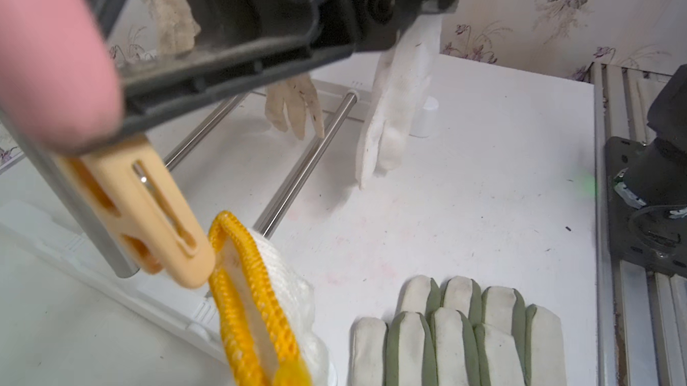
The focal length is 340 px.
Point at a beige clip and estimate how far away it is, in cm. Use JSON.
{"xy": [120, 177], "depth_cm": 7.7}
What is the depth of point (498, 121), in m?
0.504
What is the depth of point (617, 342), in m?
0.304
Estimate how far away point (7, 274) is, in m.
0.368
